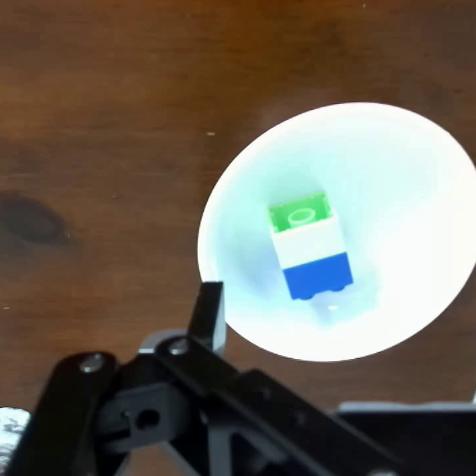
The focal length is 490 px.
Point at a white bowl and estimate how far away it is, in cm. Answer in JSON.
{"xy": [363, 151], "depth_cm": 22.6}
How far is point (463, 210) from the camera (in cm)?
23.0
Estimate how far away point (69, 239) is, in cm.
24.9
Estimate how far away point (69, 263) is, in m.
0.26
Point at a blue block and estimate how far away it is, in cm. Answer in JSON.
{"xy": [322, 275], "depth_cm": 23.0}
